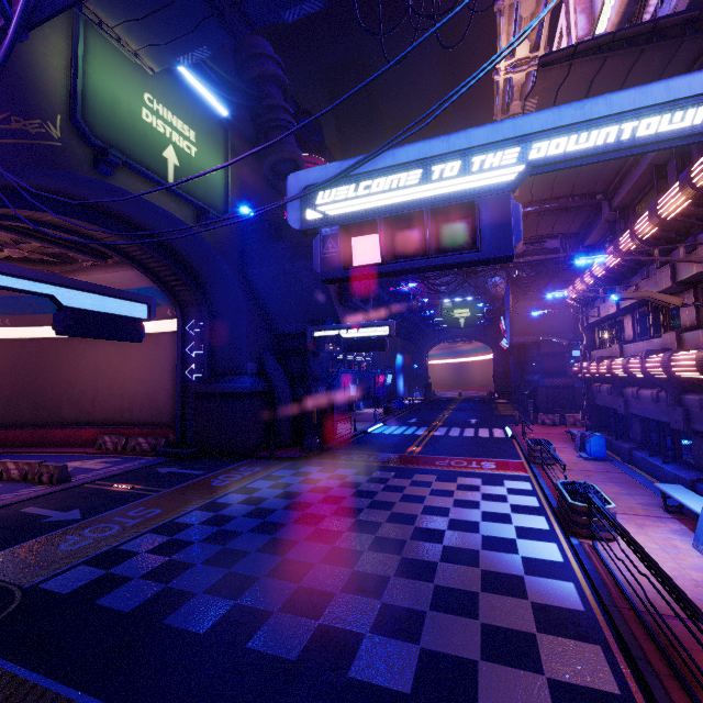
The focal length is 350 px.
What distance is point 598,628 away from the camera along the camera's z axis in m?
6.05

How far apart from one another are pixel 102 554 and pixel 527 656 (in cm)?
988

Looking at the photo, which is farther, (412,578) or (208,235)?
(208,235)

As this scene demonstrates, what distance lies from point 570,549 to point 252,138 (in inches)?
968

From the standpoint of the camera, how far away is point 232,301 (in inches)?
831

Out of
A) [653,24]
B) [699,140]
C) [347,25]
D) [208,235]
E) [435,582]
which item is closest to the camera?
[699,140]

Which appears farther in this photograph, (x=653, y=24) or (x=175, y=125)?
(x=175, y=125)

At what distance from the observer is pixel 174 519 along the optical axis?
11297 millimetres

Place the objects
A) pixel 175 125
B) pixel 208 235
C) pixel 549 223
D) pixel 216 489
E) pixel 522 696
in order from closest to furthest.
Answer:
pixel 522 696
pixel 216 489
pixel 175 125
pixel 208 235
pixel 549 223

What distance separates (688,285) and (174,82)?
862 inches

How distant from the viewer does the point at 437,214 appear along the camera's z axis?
4.39 metres

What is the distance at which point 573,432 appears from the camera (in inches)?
796

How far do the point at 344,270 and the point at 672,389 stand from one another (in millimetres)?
12878

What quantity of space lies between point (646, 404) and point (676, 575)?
8.77m

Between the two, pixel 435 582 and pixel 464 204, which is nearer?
pixel 464 204

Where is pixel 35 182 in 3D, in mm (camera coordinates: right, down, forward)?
(-11378, -6075, 12664)

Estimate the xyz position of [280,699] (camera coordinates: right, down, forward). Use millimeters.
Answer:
(-981, 4814, 4867)

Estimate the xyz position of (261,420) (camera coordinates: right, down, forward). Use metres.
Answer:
(-5.44, 4.17, 21.36)

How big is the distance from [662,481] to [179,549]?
1644 centimetres

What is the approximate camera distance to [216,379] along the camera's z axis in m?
21.2

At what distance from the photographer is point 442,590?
7.23 metres

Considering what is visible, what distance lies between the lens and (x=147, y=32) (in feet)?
37.9

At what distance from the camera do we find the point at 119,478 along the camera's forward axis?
16.2m
